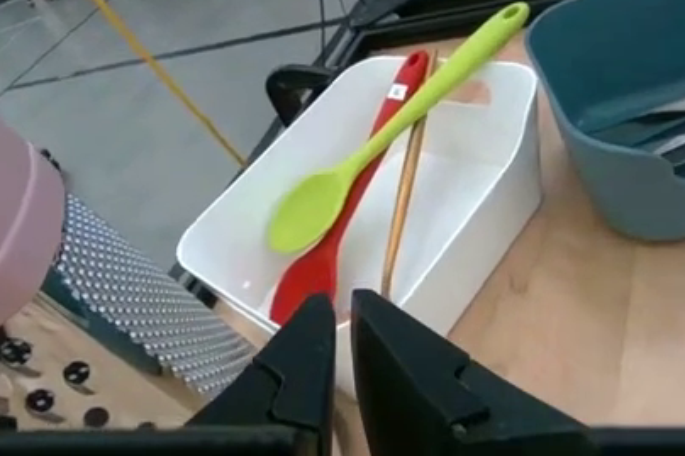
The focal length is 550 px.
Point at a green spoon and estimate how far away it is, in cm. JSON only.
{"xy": [309, 207], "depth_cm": 34.2}
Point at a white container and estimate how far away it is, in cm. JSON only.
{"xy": [475, 217], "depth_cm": 27.4}
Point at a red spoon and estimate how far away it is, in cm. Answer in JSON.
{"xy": [309, 277], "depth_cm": 33.0}
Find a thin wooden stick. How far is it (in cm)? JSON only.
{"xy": [419, 124], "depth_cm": 32.4}
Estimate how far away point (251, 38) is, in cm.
301.9
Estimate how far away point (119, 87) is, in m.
3.471
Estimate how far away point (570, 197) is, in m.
0.322
